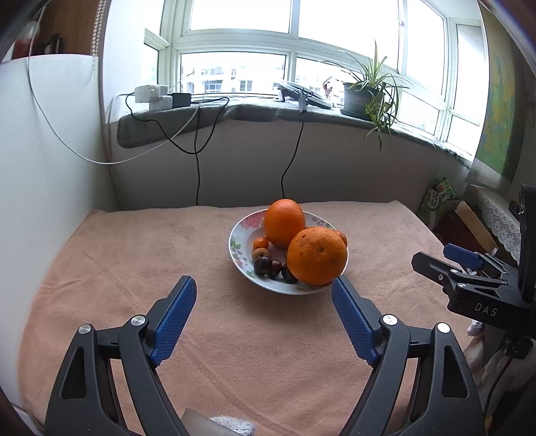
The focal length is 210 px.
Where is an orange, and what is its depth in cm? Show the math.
Pixel: (317, 253)
Opposite edges: (309, 283), (323, 227)
Size in pixels = √((323 − 309)² + (283 − 227)²) = 58 px
Real size ≈ 6.8 cm
Depth = focal length × real size ÷ size in pixels = 210 × 6.8 ÷ 58 = 24.6 cm
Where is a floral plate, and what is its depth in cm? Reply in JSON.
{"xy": [248, 229], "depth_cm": 33.0}
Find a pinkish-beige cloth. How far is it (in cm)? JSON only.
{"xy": [274, 361], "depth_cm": 18.3}
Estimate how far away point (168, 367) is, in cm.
16.3
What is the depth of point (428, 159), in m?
0.602
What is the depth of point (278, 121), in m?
0.466
